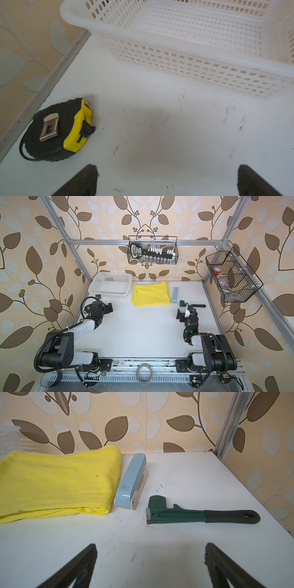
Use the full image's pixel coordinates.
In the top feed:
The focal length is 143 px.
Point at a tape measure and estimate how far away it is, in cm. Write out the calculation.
Location: (58, 127)
Opposite edges: (48, 106), (63, 159)
Apparent size = sqrt((63 - 48)^2 + (159 - 106)^2) = 55 px
True size: about 7.1 cm
Distance from the camera = focal length * true size / apparent size = 143 * 7.1 / 55 = 18.5 cm
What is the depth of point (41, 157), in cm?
16.6
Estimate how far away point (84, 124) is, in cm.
18.9
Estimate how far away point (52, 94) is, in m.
0.243
